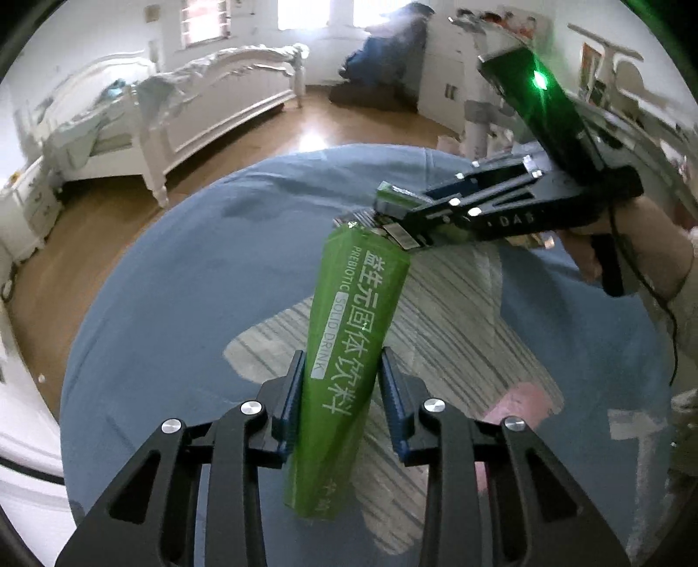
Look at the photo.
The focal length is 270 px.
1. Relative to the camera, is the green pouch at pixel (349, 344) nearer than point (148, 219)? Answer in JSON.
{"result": true}
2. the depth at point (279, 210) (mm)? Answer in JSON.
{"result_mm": 211}
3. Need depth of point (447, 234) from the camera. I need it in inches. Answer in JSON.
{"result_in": 7.9}
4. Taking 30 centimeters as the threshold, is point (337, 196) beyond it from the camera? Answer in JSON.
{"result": false}
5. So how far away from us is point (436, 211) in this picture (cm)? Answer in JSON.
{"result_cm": 17.4}
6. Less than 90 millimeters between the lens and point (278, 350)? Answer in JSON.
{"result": false}
